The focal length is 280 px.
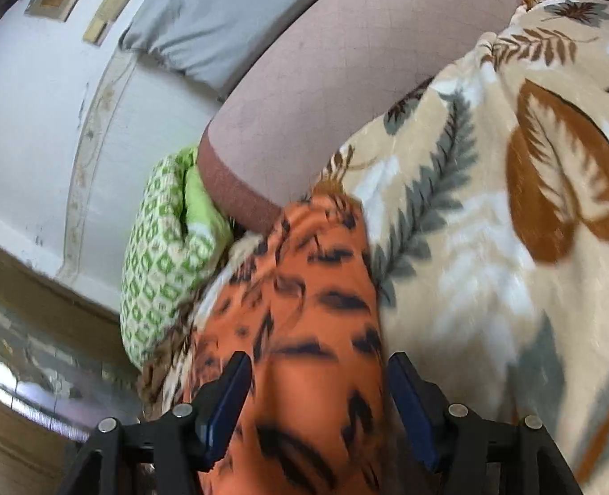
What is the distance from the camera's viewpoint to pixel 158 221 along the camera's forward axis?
45.3cm

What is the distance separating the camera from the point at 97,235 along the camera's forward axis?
0.818 m

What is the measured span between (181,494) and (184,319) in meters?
0.474

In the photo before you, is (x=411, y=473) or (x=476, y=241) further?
(x=476, y=241)

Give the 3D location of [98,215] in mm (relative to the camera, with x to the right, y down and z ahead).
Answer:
(-729, -139, 768)

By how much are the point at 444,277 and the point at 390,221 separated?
2.93 inches

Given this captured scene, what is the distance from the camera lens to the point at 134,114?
1.935ft

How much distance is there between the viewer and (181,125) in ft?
2.074

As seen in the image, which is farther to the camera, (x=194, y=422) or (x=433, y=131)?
(x=433, y=131)

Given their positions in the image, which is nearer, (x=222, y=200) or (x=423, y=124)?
(x=423, y=124)

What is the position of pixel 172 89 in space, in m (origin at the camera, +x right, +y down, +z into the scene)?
(-0.339, -0.417, 0.566)

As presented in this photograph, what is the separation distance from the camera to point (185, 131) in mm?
645

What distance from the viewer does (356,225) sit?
0.731 ft

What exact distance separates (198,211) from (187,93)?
364mm

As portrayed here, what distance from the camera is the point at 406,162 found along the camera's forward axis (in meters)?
0.230

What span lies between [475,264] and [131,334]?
670 millimetres

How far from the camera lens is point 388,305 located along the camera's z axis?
174 millimetres

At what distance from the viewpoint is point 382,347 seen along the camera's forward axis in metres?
0.160

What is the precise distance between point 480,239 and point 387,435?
0.415ft

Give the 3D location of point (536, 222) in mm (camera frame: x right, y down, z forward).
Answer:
(124, -19, 108)

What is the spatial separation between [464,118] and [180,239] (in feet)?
1.471

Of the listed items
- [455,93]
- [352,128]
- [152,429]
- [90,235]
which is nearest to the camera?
[152,429]

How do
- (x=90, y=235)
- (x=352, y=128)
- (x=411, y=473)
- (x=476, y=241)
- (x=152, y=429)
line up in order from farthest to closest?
(x=90, y=235) > (x=352, y=128) > (x=476, y=241) > (x=411, y=473) > (x=152, y=429)
